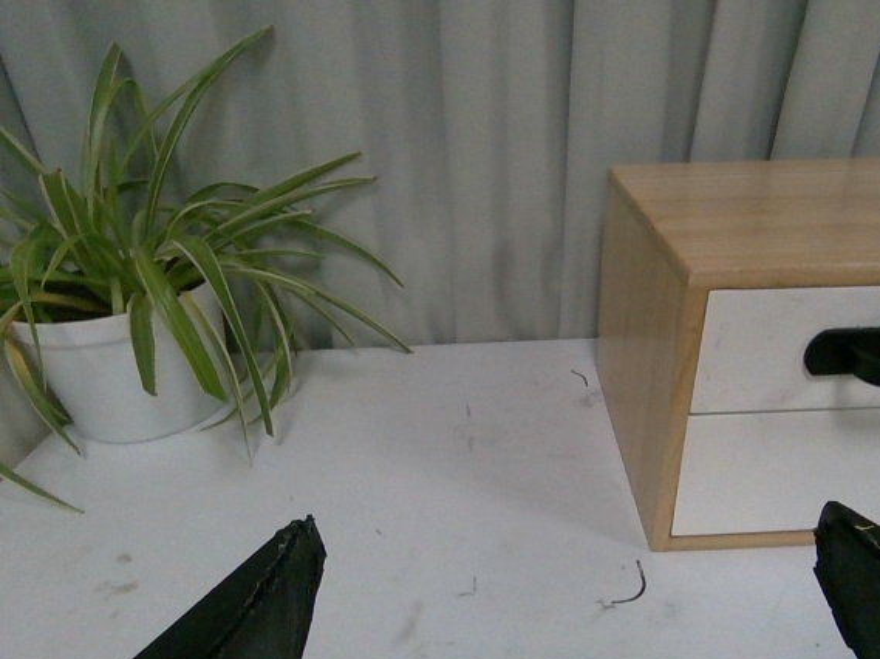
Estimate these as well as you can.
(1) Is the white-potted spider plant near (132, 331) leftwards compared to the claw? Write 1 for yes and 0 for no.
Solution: 1
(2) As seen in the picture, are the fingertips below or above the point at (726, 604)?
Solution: above
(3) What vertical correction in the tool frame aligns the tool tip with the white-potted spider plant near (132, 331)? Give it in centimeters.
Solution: 10.7 cm down
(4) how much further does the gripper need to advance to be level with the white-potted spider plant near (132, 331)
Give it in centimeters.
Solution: 29.2 cm
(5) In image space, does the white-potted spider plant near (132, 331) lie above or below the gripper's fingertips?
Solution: above
